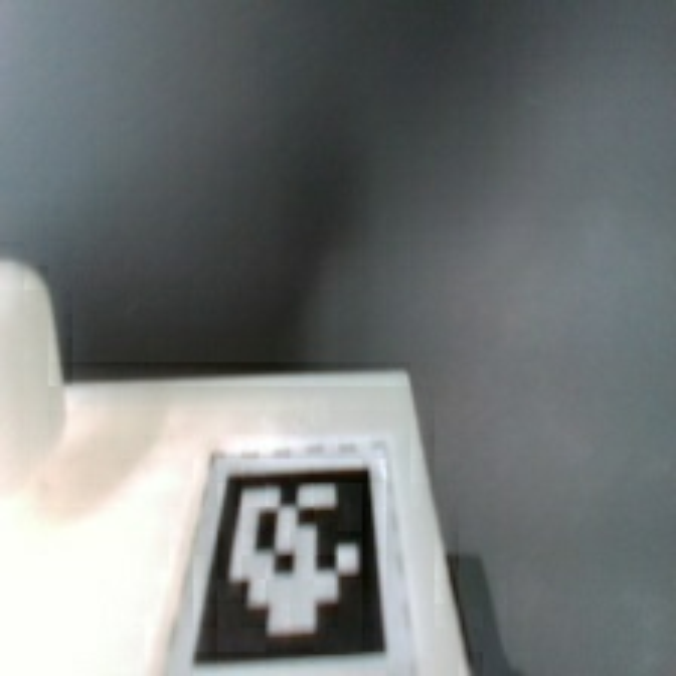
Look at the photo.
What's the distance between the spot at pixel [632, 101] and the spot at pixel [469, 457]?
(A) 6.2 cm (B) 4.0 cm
(A)
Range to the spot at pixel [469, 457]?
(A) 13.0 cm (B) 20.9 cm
(A)
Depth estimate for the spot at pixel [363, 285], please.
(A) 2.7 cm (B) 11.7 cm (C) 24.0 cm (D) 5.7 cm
(B)
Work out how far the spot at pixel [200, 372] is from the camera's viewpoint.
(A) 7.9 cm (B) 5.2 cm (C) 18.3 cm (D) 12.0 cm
(D)
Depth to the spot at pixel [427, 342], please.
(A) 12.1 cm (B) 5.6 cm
(A)
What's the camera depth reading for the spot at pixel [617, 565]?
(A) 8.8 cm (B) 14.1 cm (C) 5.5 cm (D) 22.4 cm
(B)
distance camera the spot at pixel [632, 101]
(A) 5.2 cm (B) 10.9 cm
(B)
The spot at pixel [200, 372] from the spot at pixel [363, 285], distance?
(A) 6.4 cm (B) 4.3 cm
(B)
